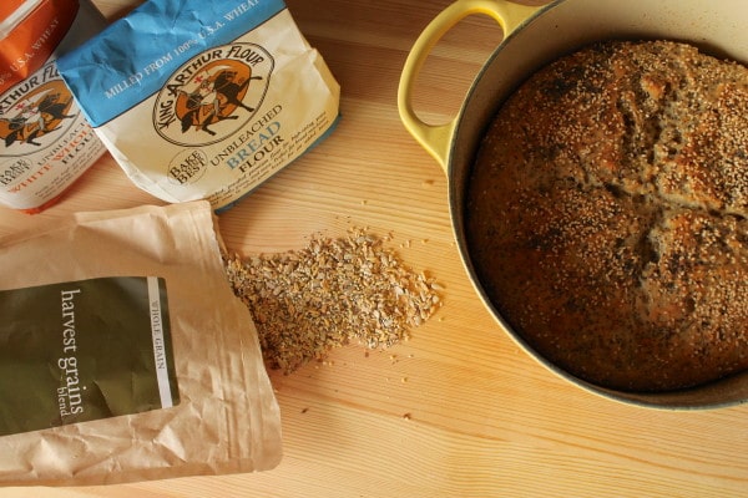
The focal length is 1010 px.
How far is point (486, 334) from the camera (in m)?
0.724
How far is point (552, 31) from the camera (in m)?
0.648
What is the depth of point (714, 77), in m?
0.651
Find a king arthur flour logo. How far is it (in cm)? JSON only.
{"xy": [213, 95], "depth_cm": 65.1}
